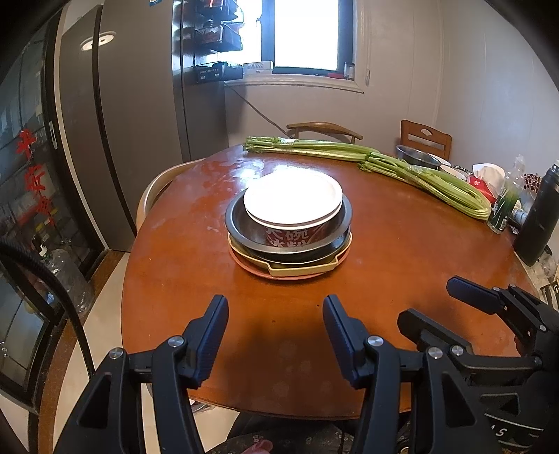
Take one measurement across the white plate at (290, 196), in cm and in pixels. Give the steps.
True size: about 10.7 cm
Opposite edges: (244, 196), (342, 196)
Size in pixels = 342 - 244 = 98 px
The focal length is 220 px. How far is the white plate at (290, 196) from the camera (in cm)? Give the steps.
Depth = focal length * true size / size in pixels = 220 * 10.7 / 98 = 24.0 cm
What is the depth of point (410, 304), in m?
0.223
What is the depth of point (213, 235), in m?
0.310
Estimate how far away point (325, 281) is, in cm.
25.2
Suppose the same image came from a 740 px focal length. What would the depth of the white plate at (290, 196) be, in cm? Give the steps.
Depth = focal length * true size / size in pixels = 740 * 10.7 / 98 = 80.8 cm
